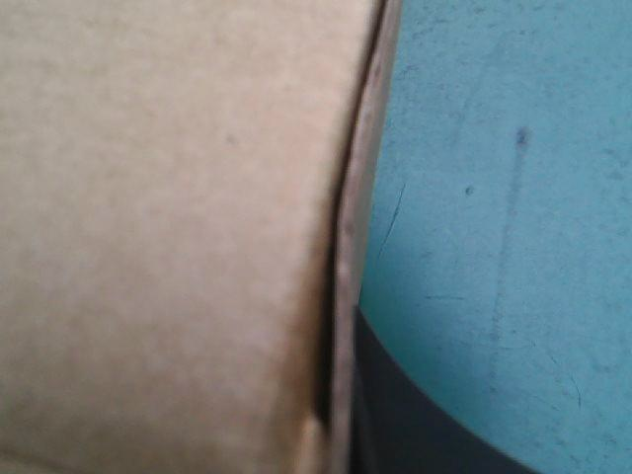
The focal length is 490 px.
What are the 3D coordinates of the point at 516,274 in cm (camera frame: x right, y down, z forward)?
(9.6, 2.8, 23.2)

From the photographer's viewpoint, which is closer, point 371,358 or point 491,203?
point 371,358

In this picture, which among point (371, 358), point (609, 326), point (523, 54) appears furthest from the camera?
point (523, 54)

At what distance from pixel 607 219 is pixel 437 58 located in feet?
0.385

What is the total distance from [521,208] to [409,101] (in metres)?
0.080

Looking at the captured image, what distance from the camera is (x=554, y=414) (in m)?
0.216

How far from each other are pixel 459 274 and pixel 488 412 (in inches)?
2.46

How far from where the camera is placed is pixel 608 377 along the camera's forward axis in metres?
0.215

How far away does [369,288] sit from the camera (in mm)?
244

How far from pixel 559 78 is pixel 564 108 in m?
0.017

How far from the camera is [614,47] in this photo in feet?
0.821

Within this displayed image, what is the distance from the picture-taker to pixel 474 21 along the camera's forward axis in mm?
267

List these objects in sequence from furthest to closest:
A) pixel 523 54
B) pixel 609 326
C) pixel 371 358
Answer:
1. pixel 523 54
2. pixel 609 326
3. pixel 371 358

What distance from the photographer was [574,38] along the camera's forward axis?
0.255 meters

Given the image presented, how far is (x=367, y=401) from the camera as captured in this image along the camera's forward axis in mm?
78

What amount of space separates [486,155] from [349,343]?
0.588 feet

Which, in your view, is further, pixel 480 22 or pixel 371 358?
pixel 480 22

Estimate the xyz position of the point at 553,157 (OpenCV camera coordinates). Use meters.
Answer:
(0.118, -0.028, 0.242)

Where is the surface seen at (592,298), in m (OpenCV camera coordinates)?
(0.126, 0.039, 0.224)

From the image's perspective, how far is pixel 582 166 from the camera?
23.9 cm

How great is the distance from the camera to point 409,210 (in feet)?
0.816

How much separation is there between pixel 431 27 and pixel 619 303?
0.169m
